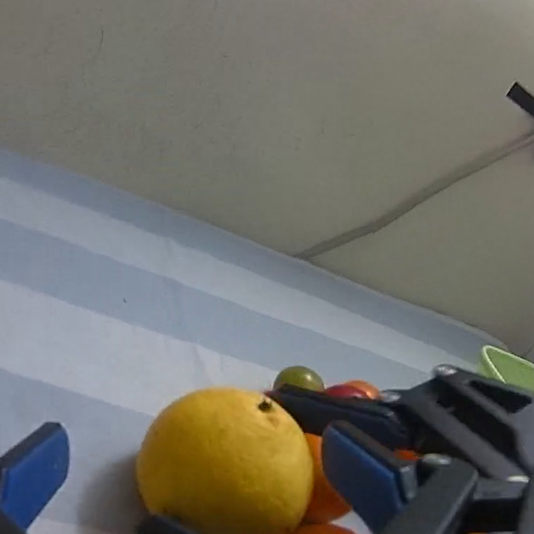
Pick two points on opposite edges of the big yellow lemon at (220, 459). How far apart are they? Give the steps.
True span ≈ 5.8 cm
Opposite edges: (149, 427), (310, 500)
Apparent span = √((310 − 149)² + (500 − 427)²) = 177 px
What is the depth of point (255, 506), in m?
0.154
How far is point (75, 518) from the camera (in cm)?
16.7
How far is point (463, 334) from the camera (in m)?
0.581
